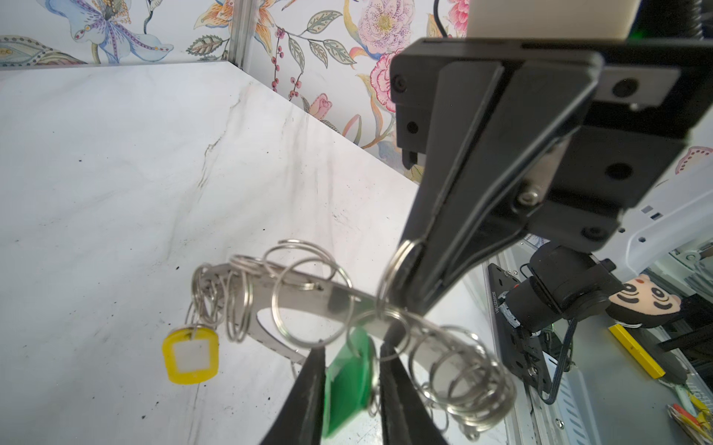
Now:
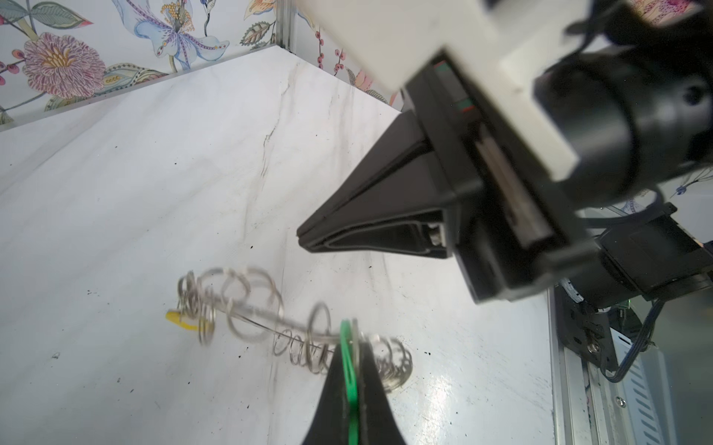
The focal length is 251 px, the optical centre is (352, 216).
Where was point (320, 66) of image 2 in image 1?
[274, 89]
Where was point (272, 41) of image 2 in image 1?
[223, 57]
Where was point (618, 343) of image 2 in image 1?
[549, 365]
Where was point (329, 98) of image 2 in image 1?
[283, 119]
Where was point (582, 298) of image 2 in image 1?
[518, 323]
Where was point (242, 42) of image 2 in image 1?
[189, 51]
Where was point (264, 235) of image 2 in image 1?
[197, 254]
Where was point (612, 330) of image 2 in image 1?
[543, 353]
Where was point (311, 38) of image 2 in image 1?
[266, 62]
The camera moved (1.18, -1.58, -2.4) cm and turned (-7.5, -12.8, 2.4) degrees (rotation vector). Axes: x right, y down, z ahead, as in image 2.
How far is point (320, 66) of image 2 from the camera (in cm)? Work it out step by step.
Match in image 1: (274, 89)
Lens distortion: small, but non-square pixels can throw off triangulation
Estimated depth ≈ 69.7 cm
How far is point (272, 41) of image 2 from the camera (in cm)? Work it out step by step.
Match in image 1: (223, 57)
Lens distortion: small, but non-square pixels can throw off triangulation
Estimated depth ≈ 67.5 cm
